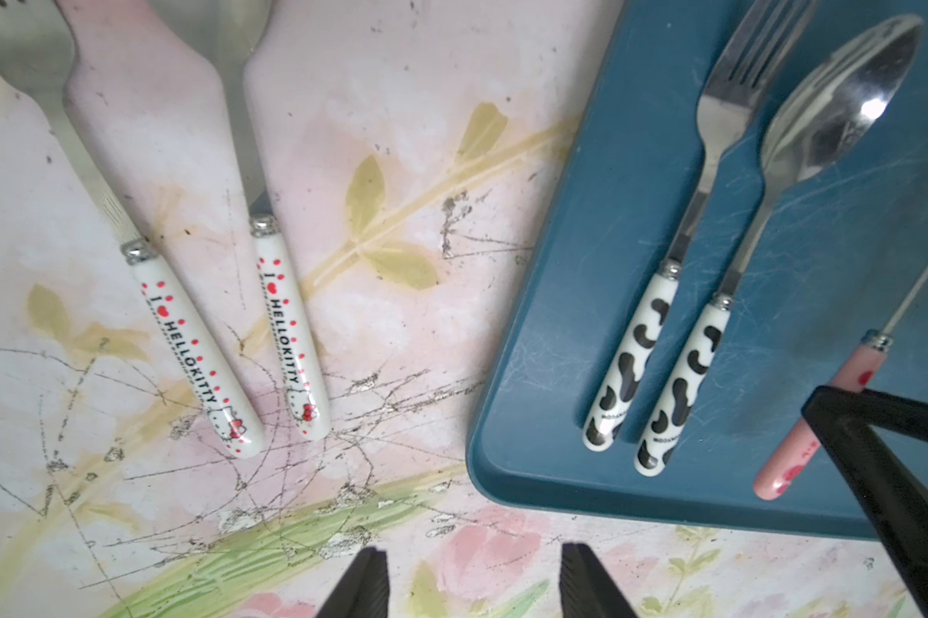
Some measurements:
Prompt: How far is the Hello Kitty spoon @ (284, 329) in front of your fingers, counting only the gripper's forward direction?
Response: About 0.076 metres.

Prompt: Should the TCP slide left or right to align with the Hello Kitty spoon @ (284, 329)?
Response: Left!

